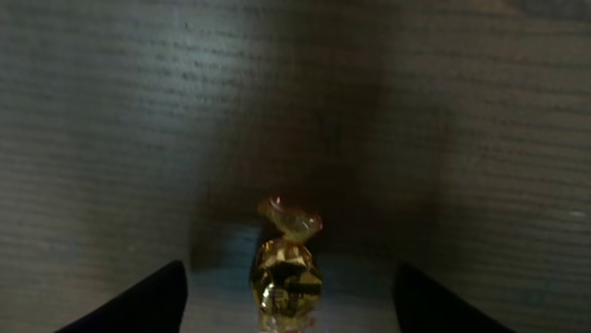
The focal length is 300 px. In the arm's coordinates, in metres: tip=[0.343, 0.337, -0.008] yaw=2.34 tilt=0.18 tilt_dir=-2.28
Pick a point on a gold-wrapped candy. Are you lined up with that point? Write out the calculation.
Gold-wrapped candy: pixel (286, 277)
Spot straight below the gripper: (294, 262)
Error right in the image ≈ -0.001 m
Error up in the image ≈ 0.003 m
Image right, in the arm's axes = (cos(yaw), sin(yaw)) = (cos(2.34), sin(2.34)) = (-0.696, 0.718)
Image up, in the arm's axes = (-sin(yaw), cos(yaw)) = (-0.718, -0.696)
Move = error right × image right + error up × image up = -0.001 × (-0.696, 0.718) + 0.003 × (-0.718, -0.696) = (-0.001, -0.003) m
Goal = tip + move = (0.343, 0.337) + (-0.001, -0.003) = (0.342, 0.334) m
Distance to move = √((-0.001)² + (-0.003)²) = 0.003 m
Lined up (within 0.02 m)? 0.003 < 0.02, so yes
